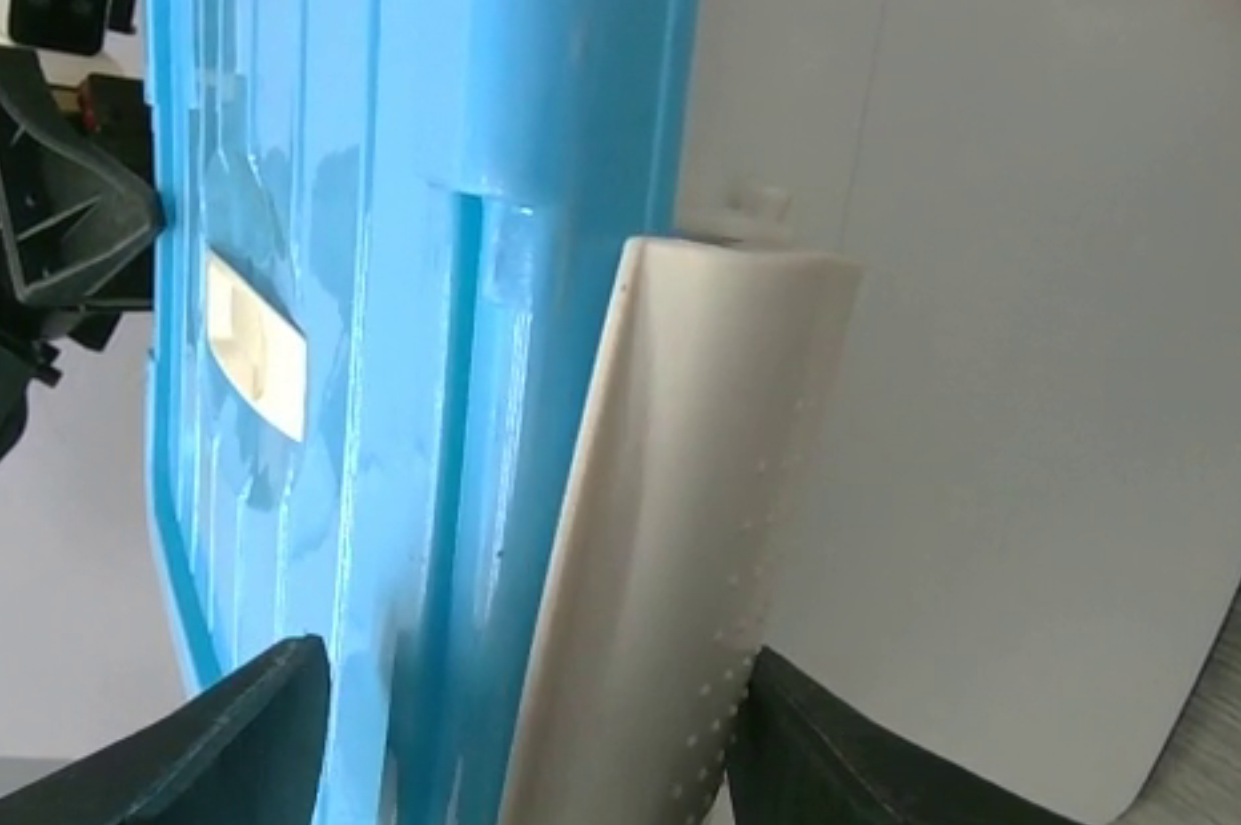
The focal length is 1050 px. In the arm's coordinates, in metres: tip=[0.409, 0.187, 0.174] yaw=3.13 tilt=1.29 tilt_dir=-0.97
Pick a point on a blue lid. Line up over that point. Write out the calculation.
Blue lid: at (419, 89)
Going straight down, the gripper lands at: (521, 664)
Offset right in the image ≈ 0.031 m (measured in the arm's xy plane; from this camera angle, the point appears left of the landing spot)
Offset up in the image ≈ 0.064 m
Image right, in the arm's axes = (cos(yaw), sin(yaw)) = (cos(3.13), sin(3.13)) = (-1.000, 0.012)
Image up, in the arm's axes = (-sin(yaw), cos(yaw)) = (-0.012, -1.000)
Move = offset right * image right + offset up * image up = 0.031 * (-1.000, 0.012) + 0.064 * (-0.012, -1.000) = (-0.032, -0.064) m
Target = tip + move = (0.409, 0.187) + (-0.032, -0.064) = (0.377, 0.123) m
Distance to move = sqrt((-0.032)^2 + (-0.064)^2) = 0.072 m
Lined up before moving (within 0.02 m)? 0.072 >= 0.02, so no
